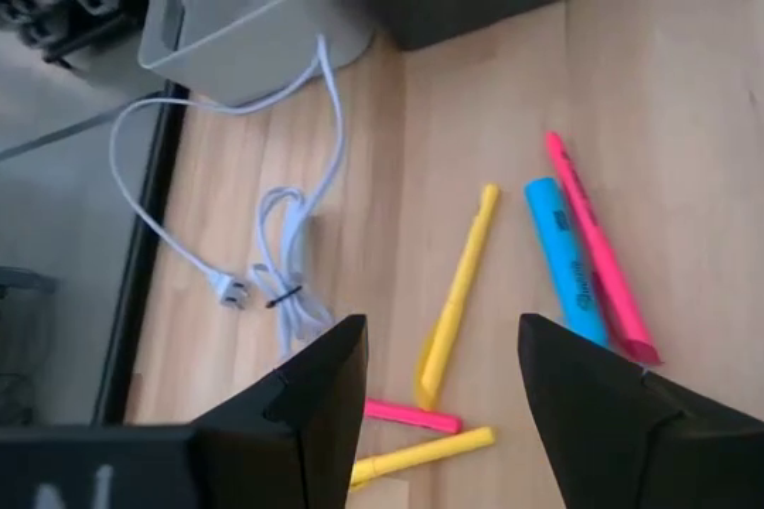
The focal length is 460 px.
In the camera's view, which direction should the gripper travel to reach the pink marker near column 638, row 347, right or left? Right
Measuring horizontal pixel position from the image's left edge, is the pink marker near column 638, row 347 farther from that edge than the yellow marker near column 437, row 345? Yes
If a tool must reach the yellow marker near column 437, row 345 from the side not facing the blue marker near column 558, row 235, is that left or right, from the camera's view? Left
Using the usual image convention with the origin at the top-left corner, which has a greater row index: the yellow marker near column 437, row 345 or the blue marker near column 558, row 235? The yellow marker
